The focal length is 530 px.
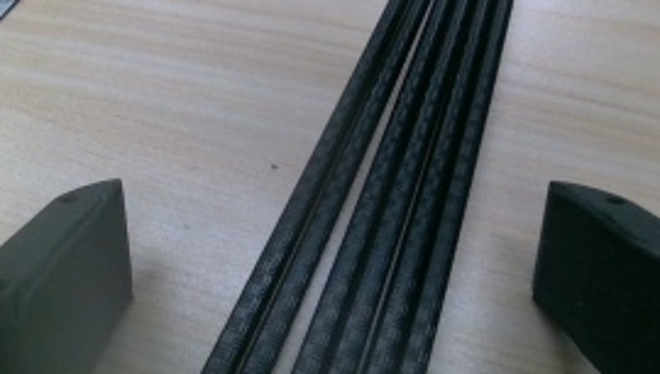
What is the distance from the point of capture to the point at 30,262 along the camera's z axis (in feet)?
0.205

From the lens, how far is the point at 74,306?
6.9 cm

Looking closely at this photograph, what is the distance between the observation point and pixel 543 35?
139 mm

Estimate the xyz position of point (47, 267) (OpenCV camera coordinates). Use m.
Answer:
(-0.035, 0.010, 0.063)

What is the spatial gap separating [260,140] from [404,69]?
0.132ft

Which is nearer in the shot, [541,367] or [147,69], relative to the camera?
[541,367]

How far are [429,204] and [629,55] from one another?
0.234 ft

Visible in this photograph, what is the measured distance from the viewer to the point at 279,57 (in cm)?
13.1

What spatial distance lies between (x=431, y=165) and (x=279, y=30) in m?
0.053

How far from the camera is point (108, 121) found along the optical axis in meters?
0.119

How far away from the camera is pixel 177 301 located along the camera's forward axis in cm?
10.0

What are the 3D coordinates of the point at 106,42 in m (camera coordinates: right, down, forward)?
(-0.057, -0.037, 0.130)

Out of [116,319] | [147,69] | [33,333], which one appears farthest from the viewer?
[147,69]

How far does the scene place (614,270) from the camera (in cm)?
7.3

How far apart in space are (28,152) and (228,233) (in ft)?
0.164

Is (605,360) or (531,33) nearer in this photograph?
(605,360)

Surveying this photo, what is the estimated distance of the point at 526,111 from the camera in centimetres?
12.7
